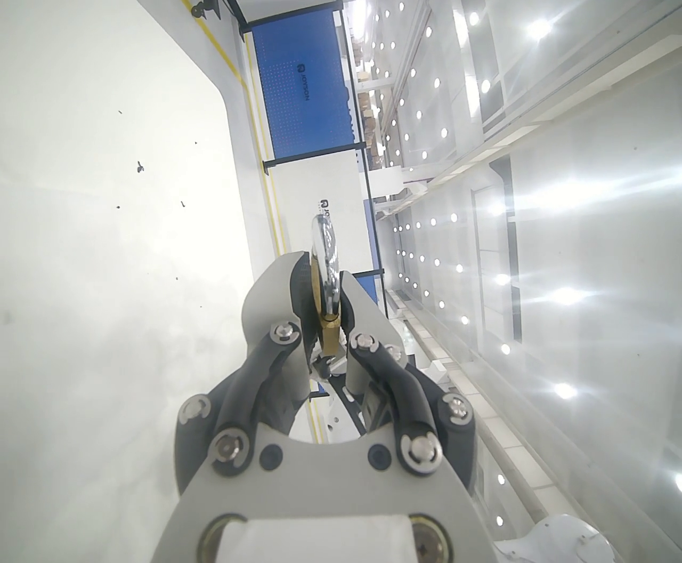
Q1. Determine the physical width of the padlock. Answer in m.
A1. 0.012

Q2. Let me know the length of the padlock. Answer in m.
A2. 0.067

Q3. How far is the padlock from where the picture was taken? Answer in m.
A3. 0.112

